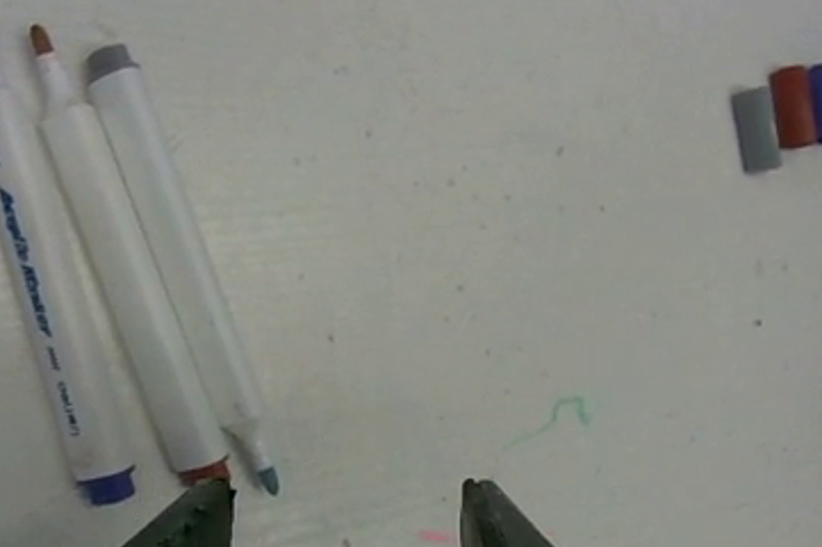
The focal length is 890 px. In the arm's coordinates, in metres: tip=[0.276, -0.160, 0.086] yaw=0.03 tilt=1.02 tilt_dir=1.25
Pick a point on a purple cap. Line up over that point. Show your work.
Purple cap: at (112, 488)
Spot straight below the gripper: (210, 470)
Offset right in the picture ≈ -0.024 m
Offset up in the picture ≈ -0.003 m
Picture right, in the arm's axes = (cos(yaw), sin(yaw)) = (cos(0.03), sin(0.03)) = (1.000, 0.030)
Picture up, in the arm's axes = (-sin(yaw), cos(yaw)) = (-0.030, 1.000)
Move = offset right * picture right + offset up * picture up = -0.024 * (1.000, 0.030) + (-0.003) * (-0.030, 1.000) = (-0.024, -0.004) m
New position = tip + move = (0.276, -0.160) + (-0.024, -0.004) = (0.252, -0.164) m
Length of the move = sqrt((-0.024)^2 + (-0.004)^2) = 0.024 m
Lined up to begin with (within 0.02 m)? 0.024 >= 0.02, so no
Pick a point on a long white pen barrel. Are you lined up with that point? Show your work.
Long white pen barrel: at (26, 213)
Spot straight below the gripper: (210, 470)
Offset right in the picture ≈ -0.045 m
Offset up in the picture ≈ 0.057 m
Picture right, in the arm's axes = (cos(yaw), sin(yaw)) = (cos(0.03), sin(0.03)) = (1.000, 0.030)
Picture up, in the arm's axes = (-sin(yaw), cos(yaw)) = (-0.030, 1.000)
Move = offset right * picture right + offset up * picture up = -0.045 * (1.000, 0.030) + 0.057 * (-0.030, 1.000) = (-0.047, 0.056) m
New position = tip + move = (0.276, -0.160) + (-0.047, 0.056) = (0.229, -0.104) m
Length of the move = sqrt((-0.047)^2 + 0.056^2) = 0.073 m
Lined up (within 0.02 m)? 0.073 >= 0.02, so no
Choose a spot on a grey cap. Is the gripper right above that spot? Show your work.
Grey cap: at (108, 60)
Spot straight below the gripper: (210, 470)
Offset right in the picture ≈ -0.029 m
Offset up in the picture ≈ 0.094 m
Picture right, in the arm's axes = (cos(yaw), sin(yaw)) = (cos(0.03), sin(0.03)) = (1.000, 0.030)
Picture up, in the arm's axes = (-sin(yaw), cos(yaw)) = (-0.030, 1.000)
Move = offset right * picture right + offset up * picture up = -0.029 * (1.000, 0.030) + 0.094 * (-0.030, 1.000) = (-0.032, 0.093) m
New position = tip + move = (0.276, -0.160) + (-0.032, 0.093) = (0.244, -0.067) m
Length of the move = sqrt((-0.032)^2 + 0.093^2) = 0.098 m
Lined up (within 0.02 m)? 0.098 >= 0.02, so no
